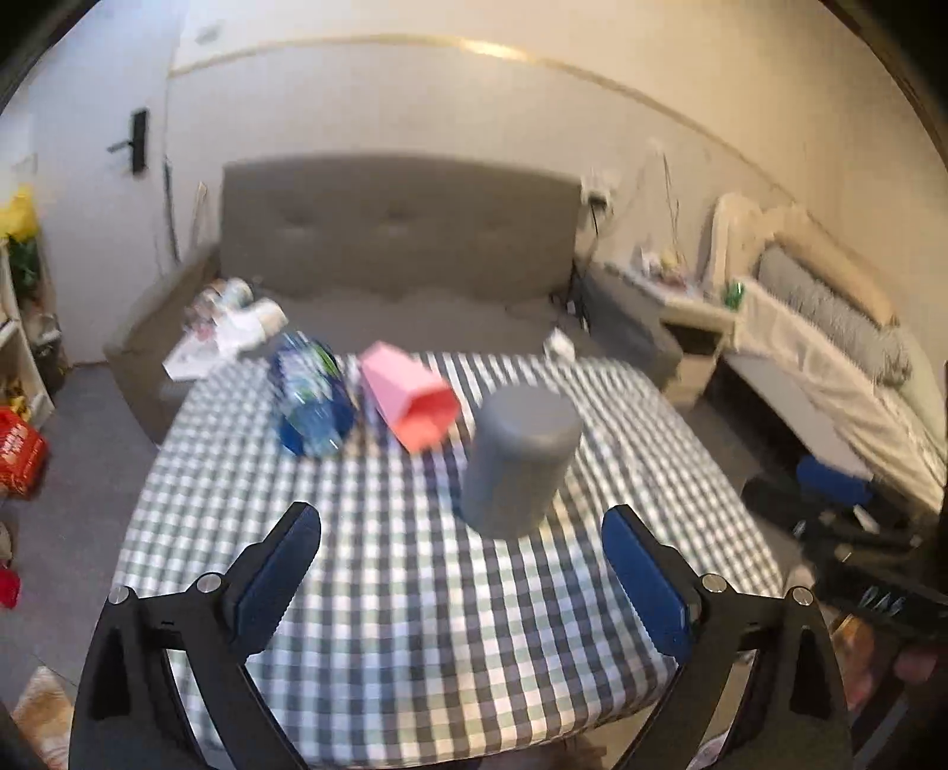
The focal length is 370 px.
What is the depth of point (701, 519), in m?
0.287
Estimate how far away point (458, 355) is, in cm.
85.6
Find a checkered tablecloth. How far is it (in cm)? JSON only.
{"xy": [415, 622], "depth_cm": 20.0}
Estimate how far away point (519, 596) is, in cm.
22.3
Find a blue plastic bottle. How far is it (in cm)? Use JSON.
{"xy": [311, 400], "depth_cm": 25.9}
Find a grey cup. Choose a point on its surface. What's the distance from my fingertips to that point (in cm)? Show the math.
Where the fingertips would meet: at (460, 500), depth ≈ 13.1 cm
Grey cup: at (517, 461), depth ≈ 20.9 cm
Forward = object depth - fingertip depth = 20.9 - 13.1 = 7.8 cm
Right of the fingertips ≈ 3.3 cm
Down from the fingertips ≈ -0.2 cm
Distance = sqrt(forward^2 + right^2 + down^2) = sqrt(7.8^2 + 3.3^2 + (-0.2)^2) = 8.5 cm
